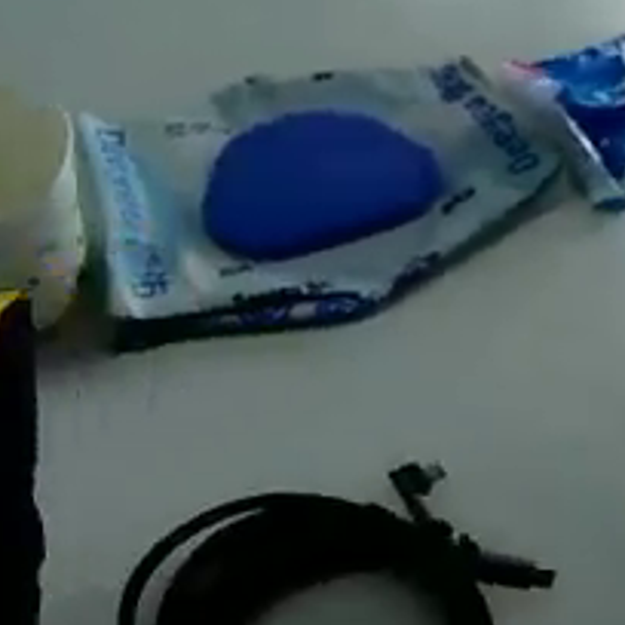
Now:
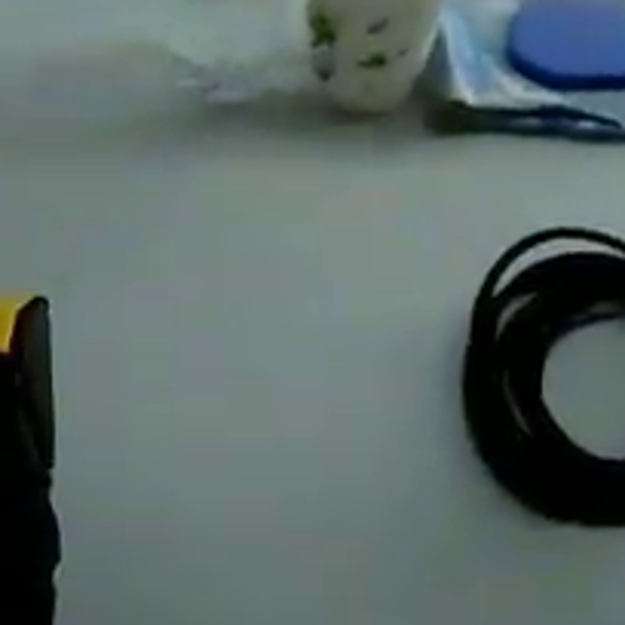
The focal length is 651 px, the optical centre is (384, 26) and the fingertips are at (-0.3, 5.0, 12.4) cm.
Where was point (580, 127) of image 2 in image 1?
[296, 313]
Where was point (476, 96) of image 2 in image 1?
[148, 304]
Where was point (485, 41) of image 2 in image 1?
[178, 205]
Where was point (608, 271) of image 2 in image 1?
[319, 527]
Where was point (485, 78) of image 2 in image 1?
[169, 268]
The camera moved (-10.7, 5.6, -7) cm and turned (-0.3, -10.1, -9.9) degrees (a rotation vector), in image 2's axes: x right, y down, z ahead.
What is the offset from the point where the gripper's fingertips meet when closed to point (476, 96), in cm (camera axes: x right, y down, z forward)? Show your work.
In image 1: (148, 304)
Lens distortion: too large to triangulate
Depth by eye ≈ 30.1 cm
Right of the camera = (x - centre x) * depth / focal length = (476 - 384) * 30.1 / 651 = 4.3 cm
Down from the camera = (y - centre y) * depth / focal length = (96 - 26) * 30.1 / 651 = 3.2 cm
Offset = (right, down, depth) - fingertips = (4.3, 3.2, 30.1) - (-0.3, 5.0, 12.4) = (4.6, -1.8, 17.7) cm
Between the fingers? no
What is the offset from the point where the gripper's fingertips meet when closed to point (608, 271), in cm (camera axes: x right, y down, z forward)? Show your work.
In image 1: (319, 527)
Lens distortion: too large to triangulate
Depth by eye ≈ 23.4 cm
Right of the camera ≈ 8.8 cm
Down from the camera ≈ 9.7 cm
Offset = (right, down, depth) - fingertips = (8.8, 9.7, 23.4) - (-0.3, 5.0, 12.4) = (9.1, 4.7, 11.0) cm
Between the fingers? no
